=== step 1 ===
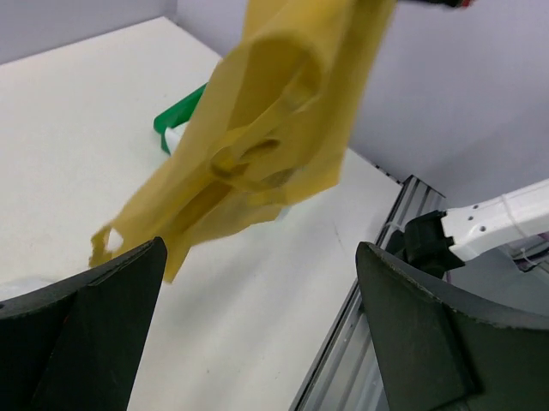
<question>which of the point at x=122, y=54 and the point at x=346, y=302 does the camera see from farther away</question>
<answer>point at x=122, y=54</answer>
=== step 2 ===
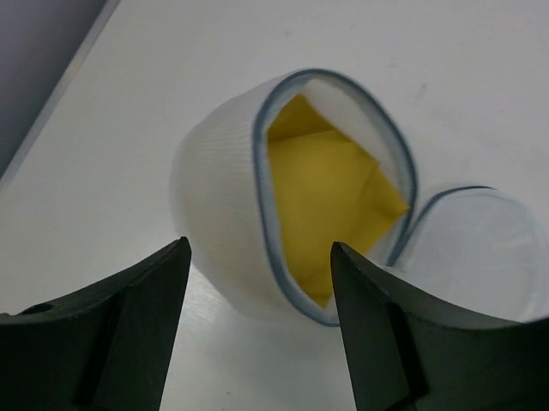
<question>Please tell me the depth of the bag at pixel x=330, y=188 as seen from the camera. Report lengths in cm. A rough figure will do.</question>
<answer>24</answer>
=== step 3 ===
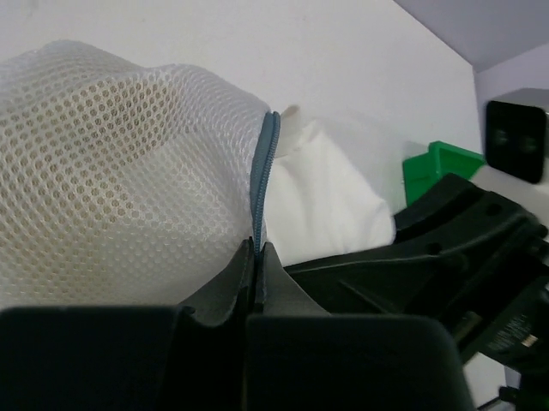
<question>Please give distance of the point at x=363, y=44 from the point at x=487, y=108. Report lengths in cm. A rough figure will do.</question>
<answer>37</answer>
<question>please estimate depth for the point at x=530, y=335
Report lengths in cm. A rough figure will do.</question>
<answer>18</answer>
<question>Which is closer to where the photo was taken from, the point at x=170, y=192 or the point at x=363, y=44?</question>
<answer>point at x=170, y=192</answer>
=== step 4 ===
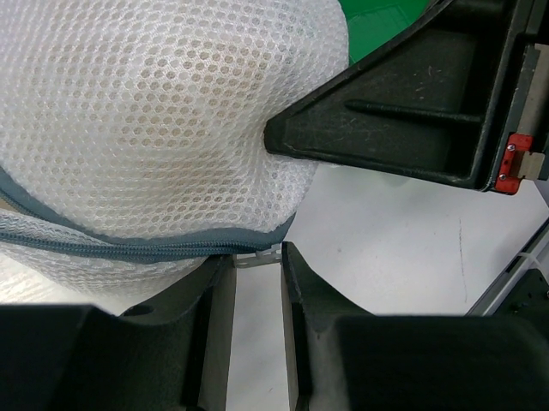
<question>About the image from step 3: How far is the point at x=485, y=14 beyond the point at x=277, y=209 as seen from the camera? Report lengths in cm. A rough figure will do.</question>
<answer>45</answer>
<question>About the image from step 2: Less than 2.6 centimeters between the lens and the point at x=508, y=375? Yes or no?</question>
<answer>no</answer>
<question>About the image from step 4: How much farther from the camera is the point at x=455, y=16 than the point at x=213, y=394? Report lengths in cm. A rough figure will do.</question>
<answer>3</answer>
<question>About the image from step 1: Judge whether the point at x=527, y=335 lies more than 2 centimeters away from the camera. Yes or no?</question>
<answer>yes</answer>
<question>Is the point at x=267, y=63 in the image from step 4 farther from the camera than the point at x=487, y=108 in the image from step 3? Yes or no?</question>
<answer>no</answer>
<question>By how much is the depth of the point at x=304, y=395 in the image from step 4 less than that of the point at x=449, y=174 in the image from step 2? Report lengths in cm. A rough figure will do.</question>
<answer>26</answer>
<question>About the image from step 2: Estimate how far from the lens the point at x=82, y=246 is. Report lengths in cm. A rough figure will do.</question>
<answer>31</answer>
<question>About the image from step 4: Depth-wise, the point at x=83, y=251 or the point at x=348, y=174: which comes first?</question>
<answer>point at x=83, y=251</answer>
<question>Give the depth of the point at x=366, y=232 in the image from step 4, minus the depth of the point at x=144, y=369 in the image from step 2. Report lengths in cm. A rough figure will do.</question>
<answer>24</answer>
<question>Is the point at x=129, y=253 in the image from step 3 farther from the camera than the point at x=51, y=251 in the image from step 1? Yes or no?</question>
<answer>no</answer>
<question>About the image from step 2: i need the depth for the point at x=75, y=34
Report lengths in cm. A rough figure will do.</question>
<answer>34</answer>
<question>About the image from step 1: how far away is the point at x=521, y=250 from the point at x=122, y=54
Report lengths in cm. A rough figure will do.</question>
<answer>93</answer>
